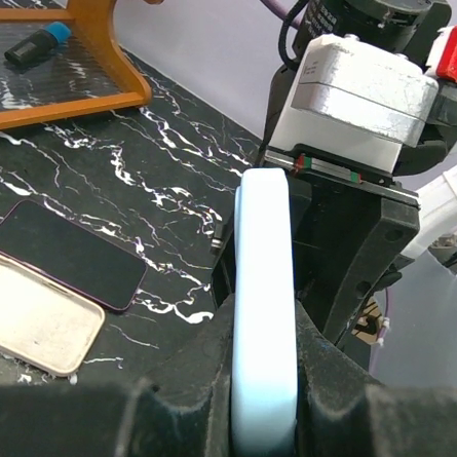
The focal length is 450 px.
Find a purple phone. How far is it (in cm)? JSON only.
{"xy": [35, 236], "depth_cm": 44.5}
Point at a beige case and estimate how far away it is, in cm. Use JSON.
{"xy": [11, 308], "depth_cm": 39.7}
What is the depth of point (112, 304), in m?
0.450
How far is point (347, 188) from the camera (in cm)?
19.6
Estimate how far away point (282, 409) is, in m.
0.080
